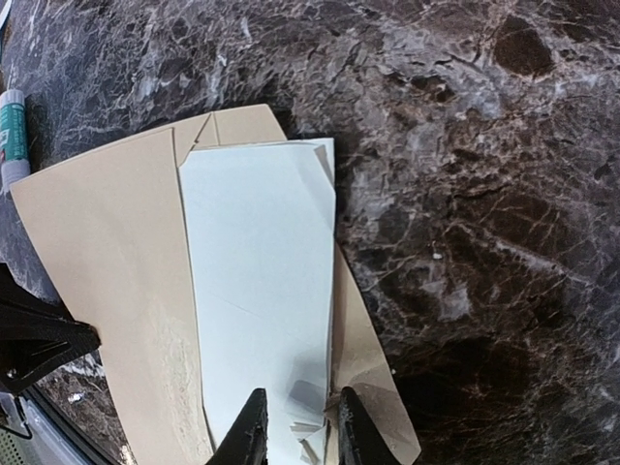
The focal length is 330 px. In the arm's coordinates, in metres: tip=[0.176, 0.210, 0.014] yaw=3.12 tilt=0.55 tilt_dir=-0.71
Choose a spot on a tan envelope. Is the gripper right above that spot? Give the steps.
Tan envelope: pixel (102, 212)
Spot straight below the gripper: (308, 394)
Offset right in the image: about -0.097 m
Offset up in the image: about 0.057 m
Image right, in the arm's axes = (cos(yaw), sin(yaw)) = (cos(3.12), sin(3.12)) = (-1.000, 0.022)
Image up, in the arm's axes = (-sin(yaw), cos(yaw)) = (-0.022, -1.000)
Move = offset right * image right + offset up * image up = -0.097 * (-1.000, 0.022) + 0.057 * (-0.022, -1.000) = (0.096, -0.059) m
New position = tip + move = (0.176, 0.210) + (0.096, -0.059) = (0.272, 0.151) m
Length of the move = sqrt(0.096^2 + (-0.059)^2) = 0.113 m
Lined up (within 0.02 m)? 0.113 >= 0.02, so no
